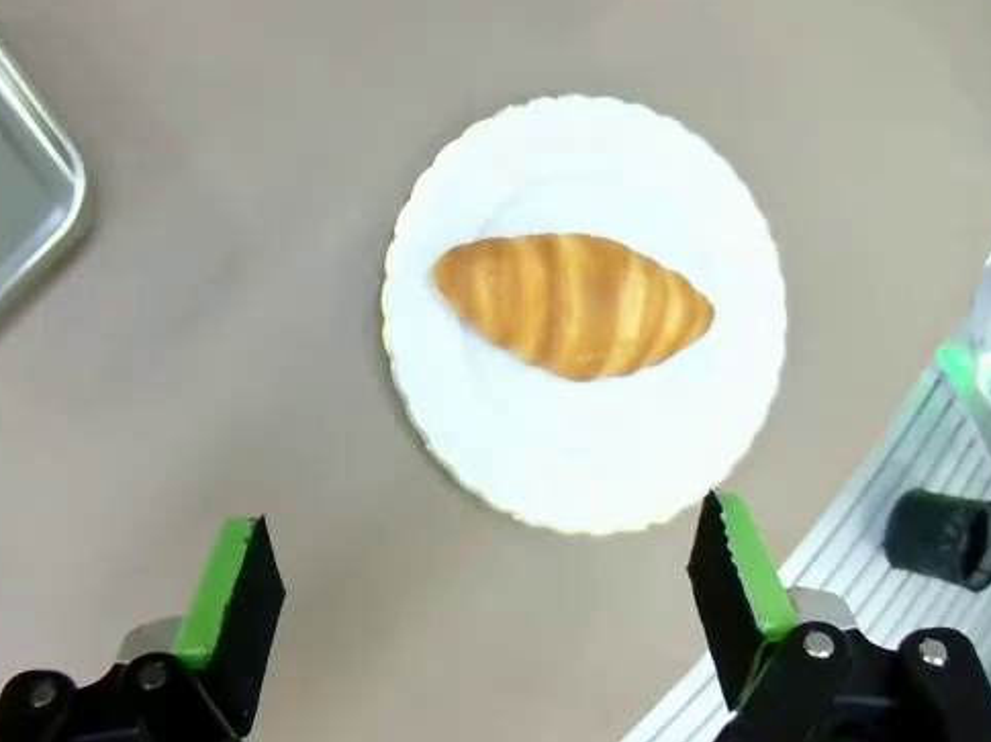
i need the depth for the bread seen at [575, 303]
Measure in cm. 33.3 cm.
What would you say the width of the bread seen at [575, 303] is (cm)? 6.9 cm.
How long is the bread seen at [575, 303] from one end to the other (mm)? 117 mm.
